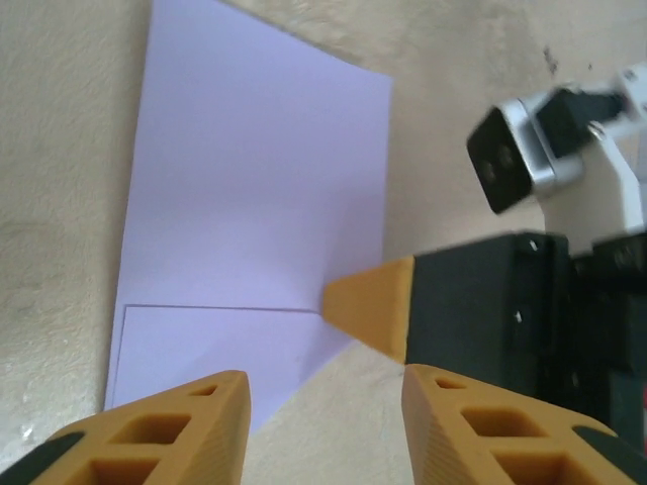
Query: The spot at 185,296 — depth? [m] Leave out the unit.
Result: 0.142
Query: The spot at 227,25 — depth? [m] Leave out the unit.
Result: 0.145
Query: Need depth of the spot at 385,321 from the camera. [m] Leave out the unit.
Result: 0.132
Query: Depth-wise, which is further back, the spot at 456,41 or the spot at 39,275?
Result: spot at 456,41
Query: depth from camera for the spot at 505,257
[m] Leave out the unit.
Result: 0.128
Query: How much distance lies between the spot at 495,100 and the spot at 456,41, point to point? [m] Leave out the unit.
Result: 0.060
